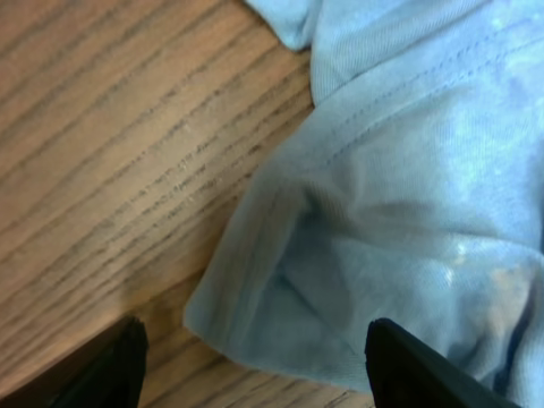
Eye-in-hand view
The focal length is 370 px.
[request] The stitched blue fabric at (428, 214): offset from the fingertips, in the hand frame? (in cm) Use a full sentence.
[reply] The displacement from the fingertips to the stitched blue fabric at (428, 214) in the end-effector frame is 5.2 cm right, 2.2 cm up and 2.8 cm forward.
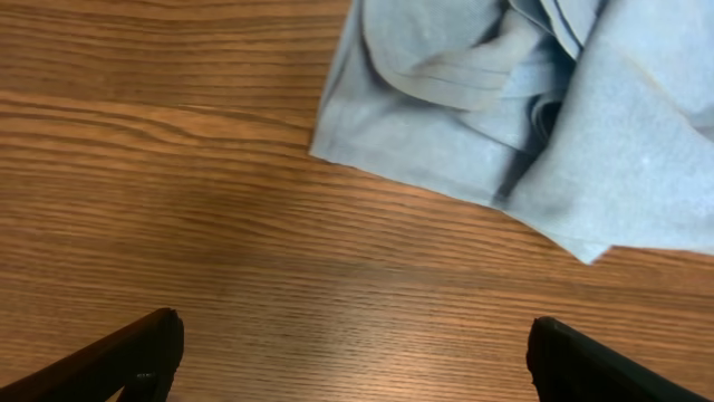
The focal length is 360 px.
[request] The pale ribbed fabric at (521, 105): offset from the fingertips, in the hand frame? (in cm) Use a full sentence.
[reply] The displacement from the fingertips to the pale ribbed fabric at (521, 105) in the end-effector frame is 8.3 cm right, 3.6 cm up and 11.4 cm forward.
